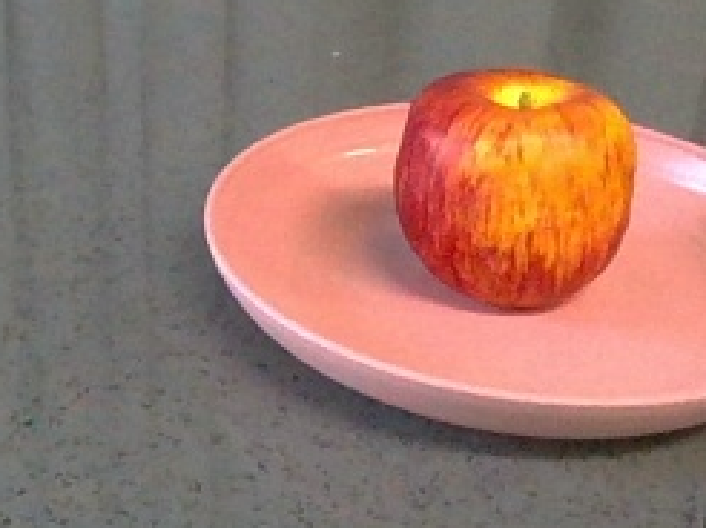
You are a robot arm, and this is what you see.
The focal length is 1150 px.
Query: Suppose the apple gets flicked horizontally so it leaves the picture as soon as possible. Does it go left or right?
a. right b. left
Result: a. right
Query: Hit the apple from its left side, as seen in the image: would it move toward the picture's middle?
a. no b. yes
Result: a. no
